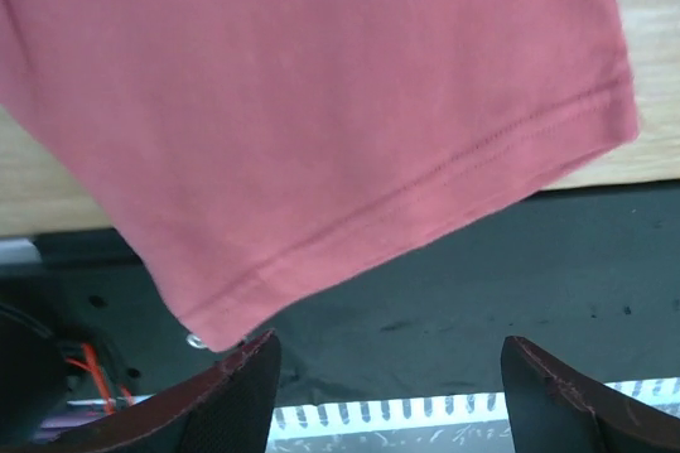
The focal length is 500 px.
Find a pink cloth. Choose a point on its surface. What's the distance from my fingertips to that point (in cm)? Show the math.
Where the fingertips would meet: pixel (393, 348), depth ≈ 14.9 cm
Pink cloth: pixel (275, 136), depth ≈ 17.7 cm
Forward = object depth - fingertip depth = 17.7 - 14.9 = 2.8 cm
Right of the fingertips ≈ -4.3 cm
Down from the fingertips ≈ -7.2 cm
Straight-line distance = √(forward² + right² + down²) = √(2.8² + (-4.3)² + (-7.2)²) = 8.8 cm
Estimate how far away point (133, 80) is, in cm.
16.3
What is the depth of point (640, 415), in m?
0.087
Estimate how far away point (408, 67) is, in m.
0.166
